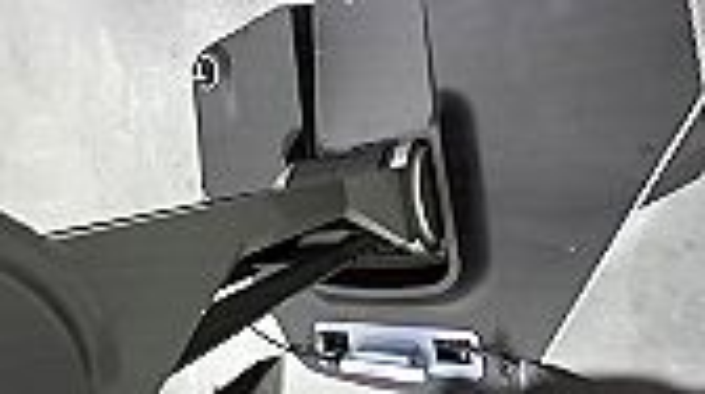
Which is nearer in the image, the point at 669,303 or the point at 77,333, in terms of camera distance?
the point at 77,333

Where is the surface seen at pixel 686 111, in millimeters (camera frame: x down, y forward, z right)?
(-73, 321, 284)

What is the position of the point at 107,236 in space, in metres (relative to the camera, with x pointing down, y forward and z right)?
(0.015, 0.143, -0.092)

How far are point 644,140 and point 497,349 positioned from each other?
24.9 centimetres

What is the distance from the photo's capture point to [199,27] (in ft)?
3.191

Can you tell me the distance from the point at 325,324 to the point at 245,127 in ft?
1.054

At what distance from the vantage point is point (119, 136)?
1170 mm

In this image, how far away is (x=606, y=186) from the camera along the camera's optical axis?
1.152 feet

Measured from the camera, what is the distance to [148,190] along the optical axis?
114.7 centimetres

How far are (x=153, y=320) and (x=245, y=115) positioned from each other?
1.574 ft

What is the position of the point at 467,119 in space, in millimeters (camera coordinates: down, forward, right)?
(-83, 406, 125)

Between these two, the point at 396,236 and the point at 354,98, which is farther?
the point at 354,98

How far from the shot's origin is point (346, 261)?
1.030 ft

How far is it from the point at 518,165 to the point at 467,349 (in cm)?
20.6

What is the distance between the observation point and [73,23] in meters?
1.223

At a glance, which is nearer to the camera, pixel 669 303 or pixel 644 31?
pixel 644 31

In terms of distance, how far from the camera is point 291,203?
0.775 feet

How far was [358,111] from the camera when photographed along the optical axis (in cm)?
53.0

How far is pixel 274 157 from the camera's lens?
56.2 centimetres

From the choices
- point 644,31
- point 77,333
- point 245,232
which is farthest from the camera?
point 644,31

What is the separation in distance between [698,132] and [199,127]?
64.4 centimetres

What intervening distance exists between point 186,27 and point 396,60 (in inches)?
29.37

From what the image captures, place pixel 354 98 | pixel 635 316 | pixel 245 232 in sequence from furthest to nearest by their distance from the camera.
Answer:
pixel 635 316 → pixel 354 98 → pixel 245 232
